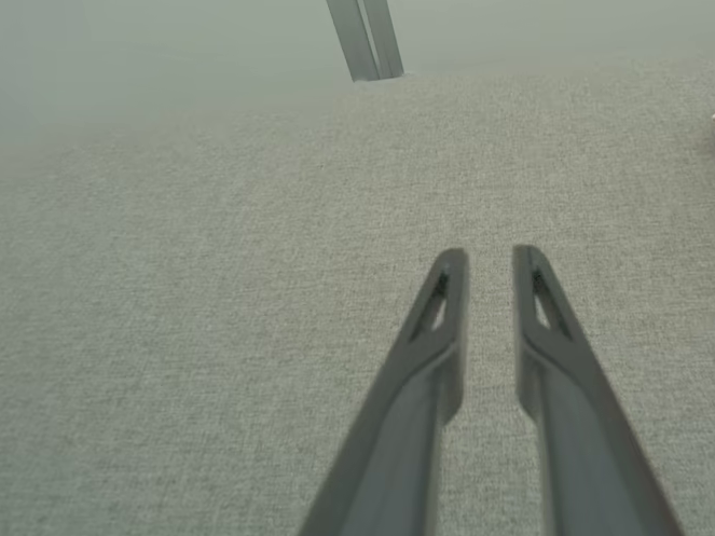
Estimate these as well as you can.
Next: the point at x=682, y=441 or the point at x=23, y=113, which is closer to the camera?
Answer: the point at x=682, y=441
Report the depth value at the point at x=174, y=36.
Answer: 77.1 cm
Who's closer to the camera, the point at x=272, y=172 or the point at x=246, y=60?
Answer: the point at x=272, y=172
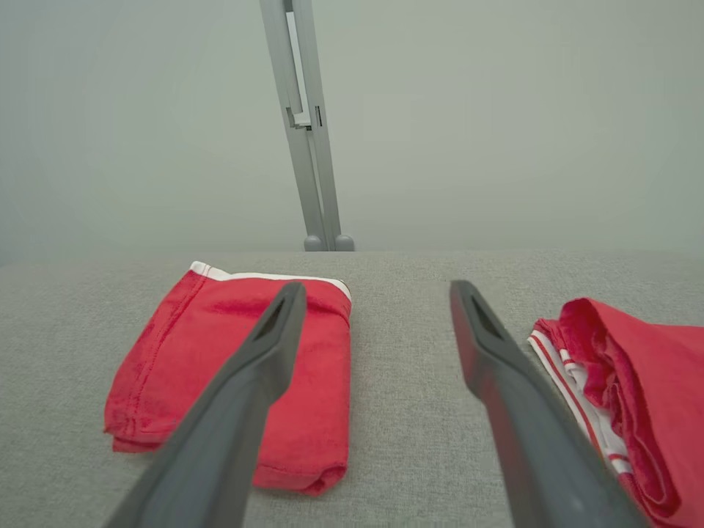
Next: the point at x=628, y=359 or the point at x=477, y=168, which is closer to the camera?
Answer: the point at x=628, y=359
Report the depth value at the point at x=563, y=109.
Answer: 58.9 cm
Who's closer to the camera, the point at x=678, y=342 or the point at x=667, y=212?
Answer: the point at x=678, y=342
